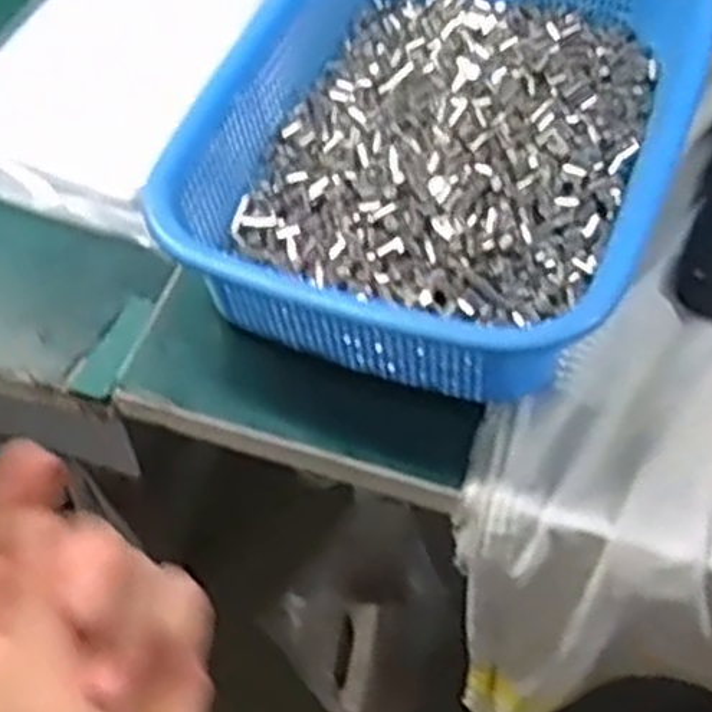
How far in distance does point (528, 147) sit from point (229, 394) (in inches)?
7.31

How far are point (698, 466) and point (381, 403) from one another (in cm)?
13.7

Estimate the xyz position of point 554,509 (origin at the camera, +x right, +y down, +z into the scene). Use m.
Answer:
(0.081, 0.063, 0.440)

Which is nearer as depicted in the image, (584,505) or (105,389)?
(584,505)

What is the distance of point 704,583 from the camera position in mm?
429

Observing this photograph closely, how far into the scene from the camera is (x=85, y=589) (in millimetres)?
307

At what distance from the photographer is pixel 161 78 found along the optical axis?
593 mm

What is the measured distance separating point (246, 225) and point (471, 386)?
13.7 centimetres

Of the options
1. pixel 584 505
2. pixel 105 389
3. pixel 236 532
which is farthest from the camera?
pixel 236 532

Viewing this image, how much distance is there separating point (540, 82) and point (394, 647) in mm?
418

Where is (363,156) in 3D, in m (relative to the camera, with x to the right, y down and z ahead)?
(0.003, -0.096, 0.508)

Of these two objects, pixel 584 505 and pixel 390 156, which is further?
pixel 390 156

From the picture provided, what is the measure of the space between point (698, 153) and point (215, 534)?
551mm

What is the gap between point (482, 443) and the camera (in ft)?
1.494

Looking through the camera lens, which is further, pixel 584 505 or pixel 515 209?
pixel 515 209

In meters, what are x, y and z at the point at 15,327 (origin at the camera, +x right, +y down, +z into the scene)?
(-0.163, -0.014, 0.503)

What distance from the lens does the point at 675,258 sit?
49.7 cm

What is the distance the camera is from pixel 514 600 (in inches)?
18.69

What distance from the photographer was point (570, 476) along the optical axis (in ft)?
1.461

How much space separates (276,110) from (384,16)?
103 mm

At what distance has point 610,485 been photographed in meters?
0.444

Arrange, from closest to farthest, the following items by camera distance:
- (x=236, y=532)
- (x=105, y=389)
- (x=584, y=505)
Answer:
(x=584, y=505), (x=105, y=389), (x=236, y=532)

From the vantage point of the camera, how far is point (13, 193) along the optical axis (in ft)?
1.782
